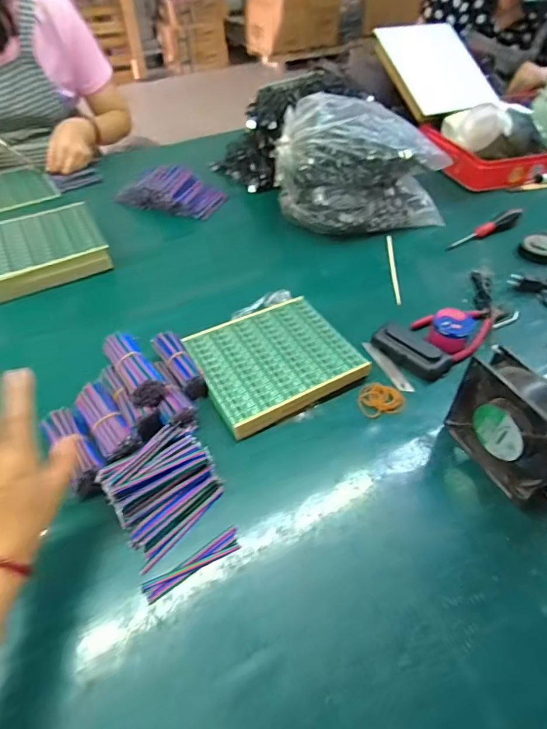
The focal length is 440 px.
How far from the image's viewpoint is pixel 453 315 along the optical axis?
592 mm

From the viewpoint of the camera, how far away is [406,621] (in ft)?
1.257

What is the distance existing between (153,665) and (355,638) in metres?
0.168

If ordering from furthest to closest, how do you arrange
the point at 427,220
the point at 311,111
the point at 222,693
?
the point at 427,220
the point at 311,111
the point at 222,693

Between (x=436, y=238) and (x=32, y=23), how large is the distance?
37.46 inches

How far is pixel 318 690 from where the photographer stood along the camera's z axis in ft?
1.141

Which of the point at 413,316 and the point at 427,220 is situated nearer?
the point at 413,316

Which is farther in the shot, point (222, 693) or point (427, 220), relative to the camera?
point (427, 220)

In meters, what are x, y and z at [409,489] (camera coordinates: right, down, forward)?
(0.145, 0.133, 0.468)

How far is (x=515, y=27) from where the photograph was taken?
4.196 ft

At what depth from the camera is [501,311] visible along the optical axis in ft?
2.163

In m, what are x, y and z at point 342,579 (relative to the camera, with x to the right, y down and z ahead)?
(0.064, 0.198, 0.402)

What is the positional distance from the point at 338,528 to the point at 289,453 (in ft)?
0.325

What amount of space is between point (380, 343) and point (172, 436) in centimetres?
30.9

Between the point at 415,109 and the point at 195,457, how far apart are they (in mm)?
916

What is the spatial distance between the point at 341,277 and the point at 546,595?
0.551 meters

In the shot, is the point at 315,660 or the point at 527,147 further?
the point at 527,147

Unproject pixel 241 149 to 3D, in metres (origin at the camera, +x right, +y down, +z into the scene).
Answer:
(-0.069, -0.461, 0.939)

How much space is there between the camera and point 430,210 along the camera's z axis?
811mm

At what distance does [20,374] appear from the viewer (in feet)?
1.253

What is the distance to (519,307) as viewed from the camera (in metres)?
0.661

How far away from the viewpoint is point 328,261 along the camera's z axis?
830 millimetres

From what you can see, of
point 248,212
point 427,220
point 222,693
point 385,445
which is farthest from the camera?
point 248,212
